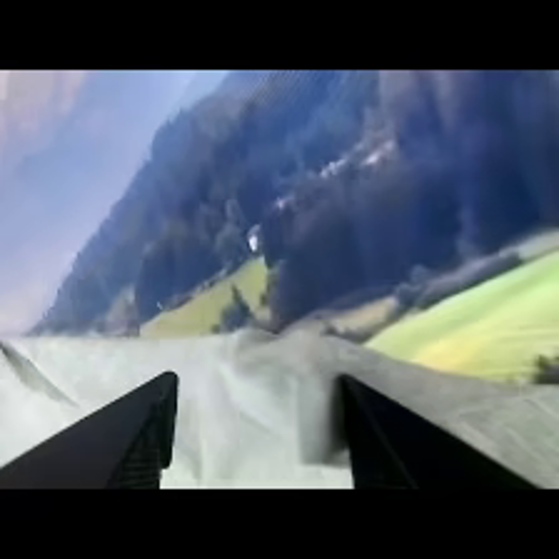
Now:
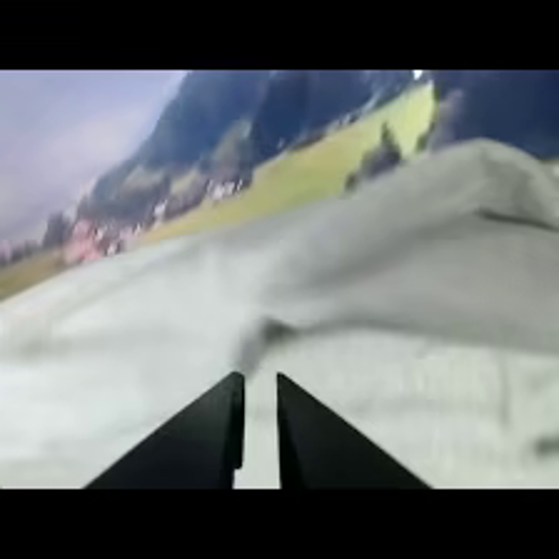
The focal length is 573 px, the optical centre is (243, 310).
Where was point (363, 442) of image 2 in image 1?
on the gripper
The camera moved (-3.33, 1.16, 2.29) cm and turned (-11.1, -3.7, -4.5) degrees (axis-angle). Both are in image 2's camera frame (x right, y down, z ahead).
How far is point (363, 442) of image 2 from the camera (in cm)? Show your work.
Match in image 1: it moves with the camera, so can't triangulate
Estimated depth ≈ 15.9 cm
